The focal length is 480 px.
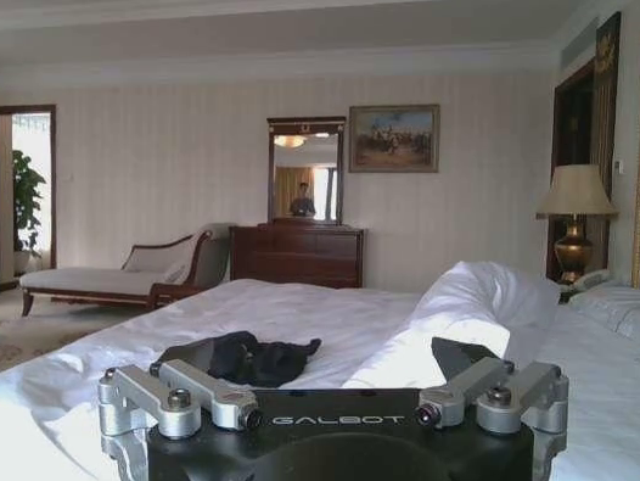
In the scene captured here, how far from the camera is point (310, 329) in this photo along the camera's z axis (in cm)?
158.3

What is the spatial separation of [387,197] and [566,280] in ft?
5.85

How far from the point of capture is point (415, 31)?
3859mm

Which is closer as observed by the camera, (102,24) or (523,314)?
(523,314)

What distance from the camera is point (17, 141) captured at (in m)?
5.27

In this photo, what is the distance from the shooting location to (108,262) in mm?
4792

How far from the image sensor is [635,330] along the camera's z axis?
1769 mm

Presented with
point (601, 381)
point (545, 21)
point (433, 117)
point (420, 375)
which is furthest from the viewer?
point (433, 117)

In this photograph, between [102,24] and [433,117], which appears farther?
[433,117]

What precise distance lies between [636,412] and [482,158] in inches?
132.26

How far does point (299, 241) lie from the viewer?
4025 mm

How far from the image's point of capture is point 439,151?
13.978 ft

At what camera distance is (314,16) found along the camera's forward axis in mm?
3548

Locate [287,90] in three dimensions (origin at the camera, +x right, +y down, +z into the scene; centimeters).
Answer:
(-30.2, -139.1, 443.2)

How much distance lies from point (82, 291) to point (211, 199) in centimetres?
142.2

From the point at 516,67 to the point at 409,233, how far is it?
65.72 inches

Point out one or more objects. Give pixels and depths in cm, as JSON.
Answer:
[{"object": "black clothes", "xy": [263, 358], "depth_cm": 115.0}, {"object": "duvet", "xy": [39, 408], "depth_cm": 90.5}]

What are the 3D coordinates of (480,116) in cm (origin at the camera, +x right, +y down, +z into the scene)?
(138.0, -107.5, 419.6)
